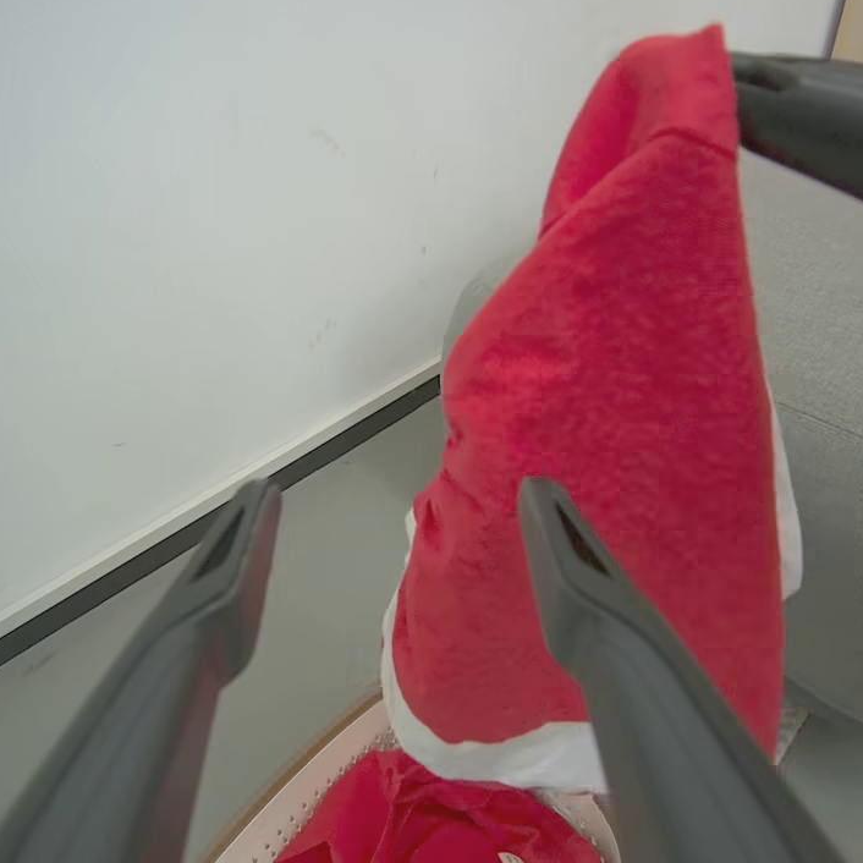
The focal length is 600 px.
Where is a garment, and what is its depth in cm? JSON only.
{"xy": [605, 369], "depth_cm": 12.5}
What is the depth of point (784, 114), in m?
0.12
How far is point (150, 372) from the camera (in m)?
0.68
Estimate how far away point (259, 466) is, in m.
0.81
